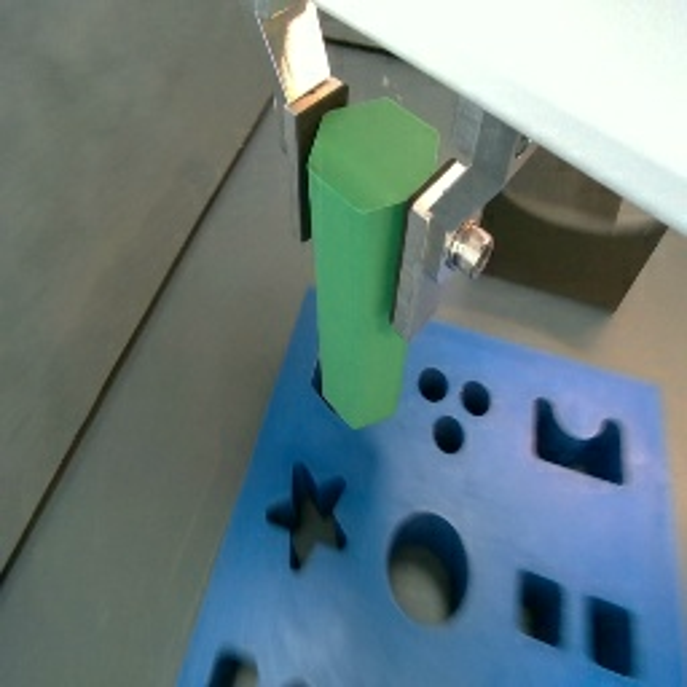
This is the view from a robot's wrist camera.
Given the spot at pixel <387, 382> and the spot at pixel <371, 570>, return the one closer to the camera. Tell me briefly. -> The closer one is the spot at pixel <387, 382>.
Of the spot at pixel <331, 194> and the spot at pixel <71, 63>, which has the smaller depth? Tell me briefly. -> That would be the spot at pixel <331, 194>.
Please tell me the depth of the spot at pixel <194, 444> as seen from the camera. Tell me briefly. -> It's about 0.305 m away.
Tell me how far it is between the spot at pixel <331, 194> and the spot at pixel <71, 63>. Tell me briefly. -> About 0.322 m, straight-line.
